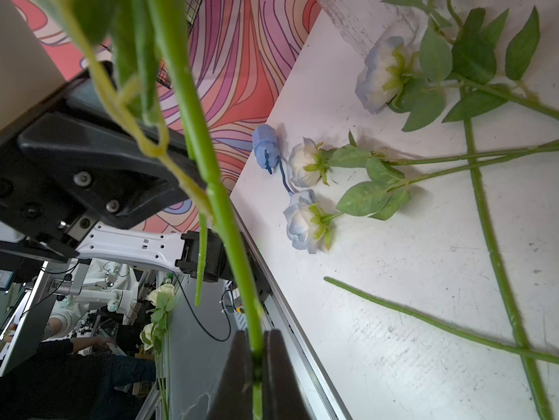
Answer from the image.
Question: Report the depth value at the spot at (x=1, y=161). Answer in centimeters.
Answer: Approximately 9.8 cm.

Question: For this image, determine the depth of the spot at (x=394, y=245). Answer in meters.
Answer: Approximately 0.296 m.

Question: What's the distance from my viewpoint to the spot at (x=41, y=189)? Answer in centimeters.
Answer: Approximately 11.6 cm.

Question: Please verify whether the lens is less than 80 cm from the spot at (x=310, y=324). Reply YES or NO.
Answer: YES.

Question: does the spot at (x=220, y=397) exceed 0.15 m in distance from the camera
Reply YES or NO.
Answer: NO.

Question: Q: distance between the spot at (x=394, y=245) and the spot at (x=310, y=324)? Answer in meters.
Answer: Approximately 0.163 m.

